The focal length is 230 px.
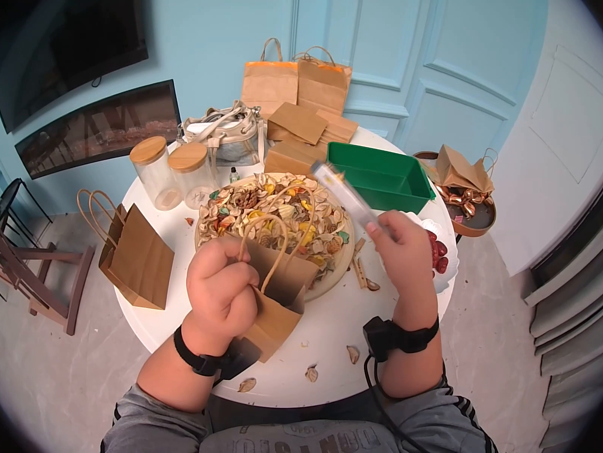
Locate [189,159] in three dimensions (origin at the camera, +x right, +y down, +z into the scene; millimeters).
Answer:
(-215, -127, 393)

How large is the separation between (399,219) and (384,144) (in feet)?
1.72

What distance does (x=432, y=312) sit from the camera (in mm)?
244

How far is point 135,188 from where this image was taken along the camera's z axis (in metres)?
0.51

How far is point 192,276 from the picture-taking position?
185 millimetres

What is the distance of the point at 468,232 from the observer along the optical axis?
0.71 metres

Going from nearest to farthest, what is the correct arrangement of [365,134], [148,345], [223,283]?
[223,283] → [148,345] → [365,134]

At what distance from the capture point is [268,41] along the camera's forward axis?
605mm

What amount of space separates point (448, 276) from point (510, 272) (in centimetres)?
124.1

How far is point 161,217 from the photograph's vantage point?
0.46 metres

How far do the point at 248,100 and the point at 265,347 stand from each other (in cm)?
77.0

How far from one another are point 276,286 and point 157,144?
35.9cm

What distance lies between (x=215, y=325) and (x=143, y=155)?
0.37 meters

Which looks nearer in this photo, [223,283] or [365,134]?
[223,283]

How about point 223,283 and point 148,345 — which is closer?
point 223,283

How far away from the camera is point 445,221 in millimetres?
510

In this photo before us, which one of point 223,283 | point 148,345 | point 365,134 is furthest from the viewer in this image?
point 365,134

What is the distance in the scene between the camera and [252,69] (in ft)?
2.23

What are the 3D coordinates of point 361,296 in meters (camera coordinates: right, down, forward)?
(0.107, 0.127, 0.393)

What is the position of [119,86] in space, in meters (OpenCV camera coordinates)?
(-0.696, -0.525, 0.552)

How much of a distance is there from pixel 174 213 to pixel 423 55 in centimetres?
105.2

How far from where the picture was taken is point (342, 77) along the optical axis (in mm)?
595
